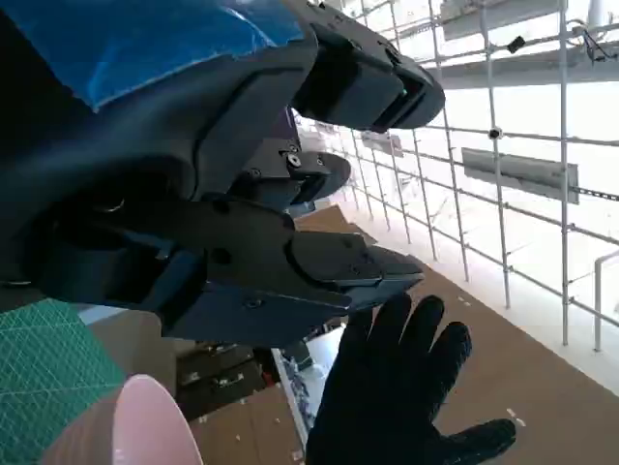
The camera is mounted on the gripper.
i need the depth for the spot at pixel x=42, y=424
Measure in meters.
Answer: 0.302 meters.
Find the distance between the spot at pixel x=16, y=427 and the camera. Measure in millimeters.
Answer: 273 millimeters.
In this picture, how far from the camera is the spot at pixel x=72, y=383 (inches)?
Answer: 14.4 inches.
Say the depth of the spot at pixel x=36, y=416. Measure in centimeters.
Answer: 29.7 centimeters.
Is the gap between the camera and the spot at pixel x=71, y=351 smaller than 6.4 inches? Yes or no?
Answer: No.
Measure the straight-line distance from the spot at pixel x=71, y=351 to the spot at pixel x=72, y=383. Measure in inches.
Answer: 1.4 inches.
